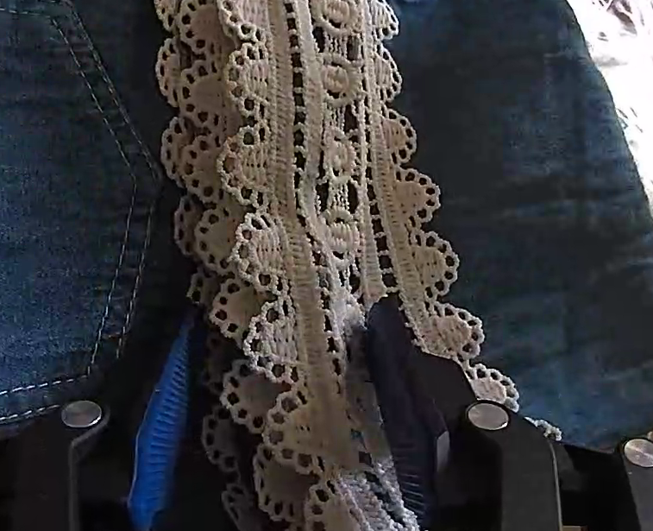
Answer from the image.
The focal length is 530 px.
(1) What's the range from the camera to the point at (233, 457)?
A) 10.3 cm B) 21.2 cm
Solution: A
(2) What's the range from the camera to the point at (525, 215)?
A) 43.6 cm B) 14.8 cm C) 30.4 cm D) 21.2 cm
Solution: B
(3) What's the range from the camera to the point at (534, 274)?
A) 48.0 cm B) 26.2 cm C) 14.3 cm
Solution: C
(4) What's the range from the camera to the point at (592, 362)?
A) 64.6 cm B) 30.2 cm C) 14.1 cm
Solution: C
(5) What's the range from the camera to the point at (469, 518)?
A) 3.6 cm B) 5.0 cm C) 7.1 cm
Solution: C
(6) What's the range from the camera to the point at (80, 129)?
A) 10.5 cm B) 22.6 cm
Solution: A
